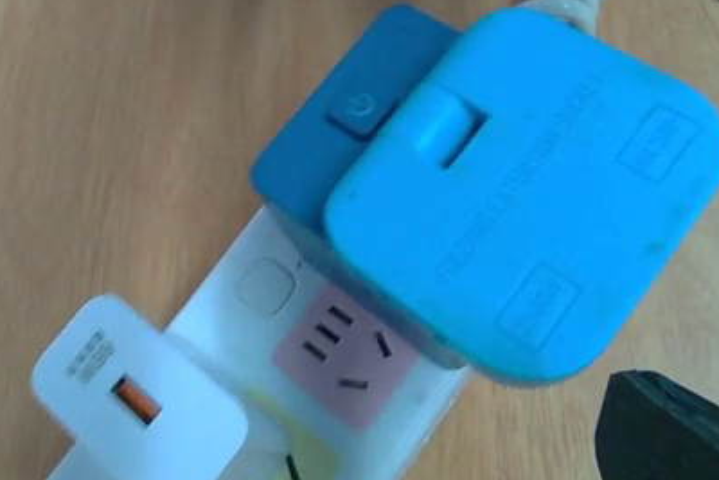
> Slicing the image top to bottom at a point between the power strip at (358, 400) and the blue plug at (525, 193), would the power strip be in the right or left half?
left
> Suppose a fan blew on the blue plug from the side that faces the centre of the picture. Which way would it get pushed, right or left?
right
